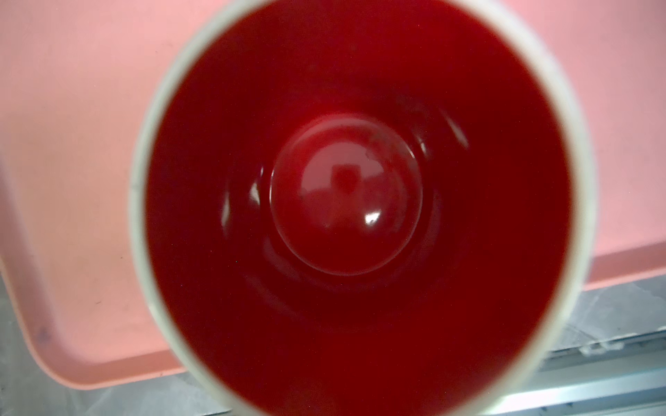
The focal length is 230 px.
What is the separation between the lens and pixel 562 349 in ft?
0.440

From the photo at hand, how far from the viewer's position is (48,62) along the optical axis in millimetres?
132

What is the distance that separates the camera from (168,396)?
0.150 m

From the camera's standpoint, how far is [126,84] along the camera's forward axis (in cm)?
12.9

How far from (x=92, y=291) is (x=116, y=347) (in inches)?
1.41

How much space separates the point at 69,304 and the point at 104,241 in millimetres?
48

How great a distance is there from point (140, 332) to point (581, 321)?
0.811 ft

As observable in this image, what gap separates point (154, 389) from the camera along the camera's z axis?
151mm

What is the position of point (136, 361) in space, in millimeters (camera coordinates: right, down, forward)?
(-114, 90, 142)

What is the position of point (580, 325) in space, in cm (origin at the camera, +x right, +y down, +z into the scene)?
(13.2, 5.9, 12.1)

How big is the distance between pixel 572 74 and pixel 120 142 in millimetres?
232

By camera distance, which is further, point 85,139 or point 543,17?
point 85,139

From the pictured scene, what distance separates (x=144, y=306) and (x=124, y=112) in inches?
4.19

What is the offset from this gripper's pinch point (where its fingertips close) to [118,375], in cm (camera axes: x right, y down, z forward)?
(-12.1, 4.4, 4.3)

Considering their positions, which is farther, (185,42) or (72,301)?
(72,301)

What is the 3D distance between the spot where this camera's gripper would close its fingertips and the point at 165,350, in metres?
0.113

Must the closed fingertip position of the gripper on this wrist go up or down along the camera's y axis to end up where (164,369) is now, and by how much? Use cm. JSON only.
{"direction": "down", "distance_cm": 3.7}

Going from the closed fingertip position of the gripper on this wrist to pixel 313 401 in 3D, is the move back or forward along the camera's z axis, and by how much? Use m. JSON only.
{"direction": "back", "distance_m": 0.035}

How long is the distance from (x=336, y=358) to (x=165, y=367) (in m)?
0.121

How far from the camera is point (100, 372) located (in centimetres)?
14.1

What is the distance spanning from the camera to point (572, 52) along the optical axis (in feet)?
0.349

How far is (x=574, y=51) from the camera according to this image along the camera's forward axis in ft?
0.348

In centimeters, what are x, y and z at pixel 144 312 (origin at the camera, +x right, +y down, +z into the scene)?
(-10.9, 6.2, 14.1)

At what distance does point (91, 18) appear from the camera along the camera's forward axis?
0.127 meters
